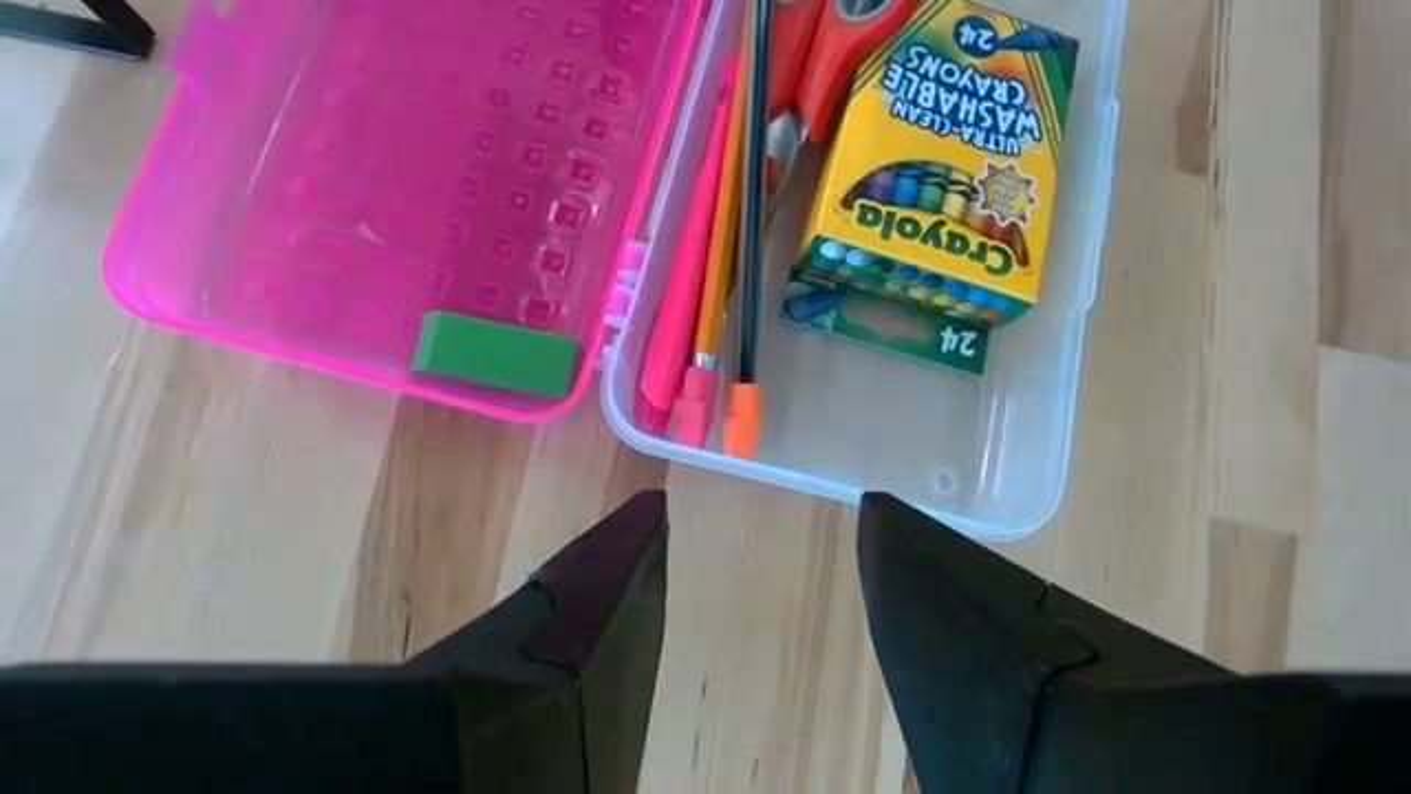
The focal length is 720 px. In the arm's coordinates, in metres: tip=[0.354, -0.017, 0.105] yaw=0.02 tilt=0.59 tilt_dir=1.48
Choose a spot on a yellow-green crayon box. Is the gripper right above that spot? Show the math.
Yellow-green crayon box: at (929, 232)
Spot straight below the gripper: (718, 553)
Offset right in the image ≈ 0.061 m
Offset up in the image ≈ 0.093 m
Image right, in the arm's axes = (cos(yaw), sin(yaw)) = (cos(0.02), sin(0.02)) = (1.000, 0.020)
Image up, in the arm's axes = (-sin(yaw), cos(yaw)) = (-0.020, 1.000)
Move = offset right × image right + offset up × image up = 0.061 × (1.000, 0.020) + 0.093 × (-0.020, 1.000) = (0.059, 0.094) m
Goal = tip + move = (0.354, -0.017) + (0.059, 0.094) = (0.413, 0.077) m
Distance to move = √(0.059² + 0.094²) = 0.111 m
Lined up (within 0.02 m)? 0.111 ≥ 0.02, so no
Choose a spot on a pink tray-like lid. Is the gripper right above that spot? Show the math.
Pink tray-like lid: at (400, 173)
Spot straight below the gripper: (718, 553)
Offset right in the image ≈ -0.106 m
Offset up in the image ≈ 0.123 m
Image right, in the arm's axes = (cos(yaw), sin(yaw)) = (cos(0.02), sin(0.02)) = (1.000, 0.020)
Image up, in the arm's axes = (-sin(yaw), cos(yaw)) = (-0.020, 1.000)
Move = offset right × image right + offset up × image up = -0.106 × (1.000, 0.020) + 0.123 × (-0.020, 1.000) = (-0.108, 0.121) m
Goal = tip + move = (0.354, -0.017) + (-0.108, 0.121) = (0.246, 0.104) m
Distance to move = √((-0.108)² + 0.121²) = 0.162 m
Lined up (within 0.02 m)? 0.162 ≥ 0.02, so no
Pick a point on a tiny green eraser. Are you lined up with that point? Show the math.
Tiny green eraser: at (477, 351)
Spot straight below the gripper: (718, 553)
Offset right in the image ≈ -0.075 m
Offset up in the image ≈ 0.060 m
Image right, in the arm's axes = (cos(yaw), sin(yaw)) = (cos(0.02), sin(0.02)) = (1.000, 0.020)
Image up, in the arm's axes = (-sin(yaw), cos(yaw)) = (-0.020, 1.000)
Move = offset right × image right + offset up × image up = -0.075 × (1.000, 0.020) + 0.060 × (-0.020, 1.000) = (-0.076, 0.058) m
Goal = tip + move = (0.354, -0.017) + (-0.076, 0.058) = (0.278, 0.041) m
Distance to move = √((-0.076)² + 0.058²) = 0.096 m
Lined up (within 0.02 m)? 0.096 ≥ 0.02, so no
